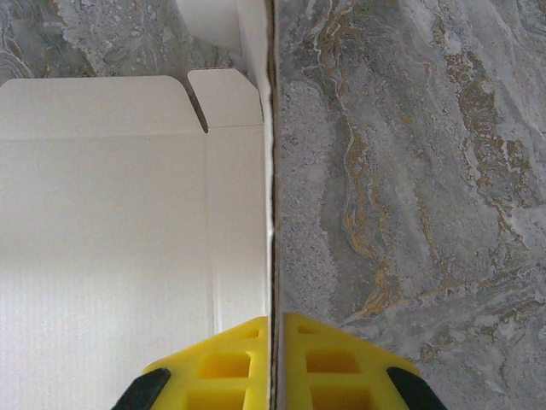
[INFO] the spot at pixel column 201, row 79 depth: 8.6 inches.
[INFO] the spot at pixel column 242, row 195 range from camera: 8.6 inches.
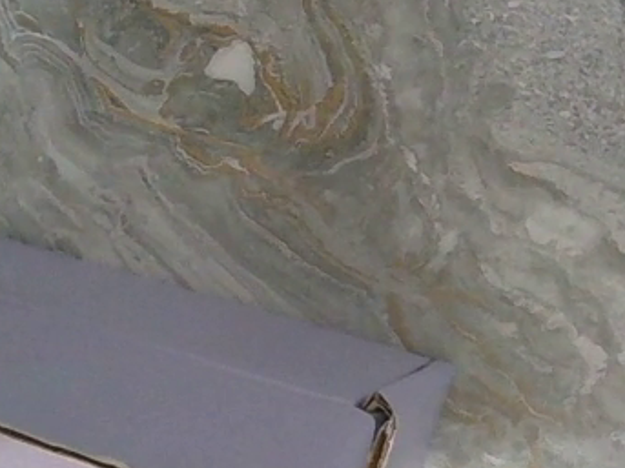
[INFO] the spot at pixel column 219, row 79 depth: 10.9 inches.
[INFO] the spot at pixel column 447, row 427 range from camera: 9.6 inches.
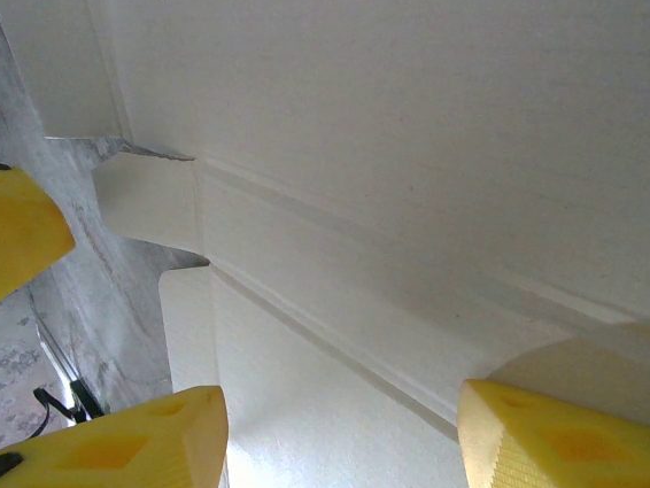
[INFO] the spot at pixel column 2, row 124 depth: 17.5 inches.
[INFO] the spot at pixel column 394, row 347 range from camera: 4.3 inches.
